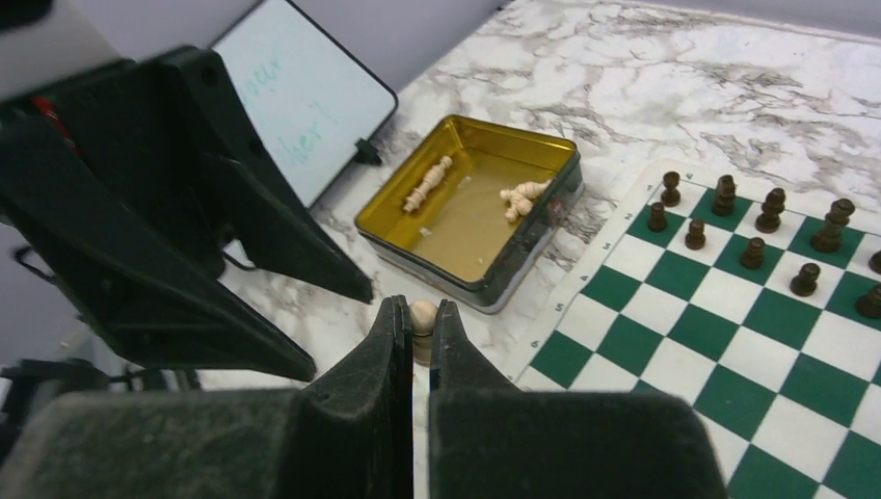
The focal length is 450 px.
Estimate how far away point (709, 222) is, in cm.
37.6
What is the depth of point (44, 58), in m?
0.150
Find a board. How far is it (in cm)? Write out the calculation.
Position in the image: (319, 103)
Edges: (223, 36), (354, 153)
Span in pixels = √((354 - 223)² + (153 - 36)²) = 176 px
Actual span ≈ 20.1 cm
Distance from the camera = focal length · actual span / span in pixels = 450 · 20.1 / 176 = 51.4 cm
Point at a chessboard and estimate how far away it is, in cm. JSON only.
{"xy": [717, 324], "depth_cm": 32.9}
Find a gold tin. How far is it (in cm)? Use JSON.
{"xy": [454, 243], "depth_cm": 46.3}
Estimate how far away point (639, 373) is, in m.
0.329
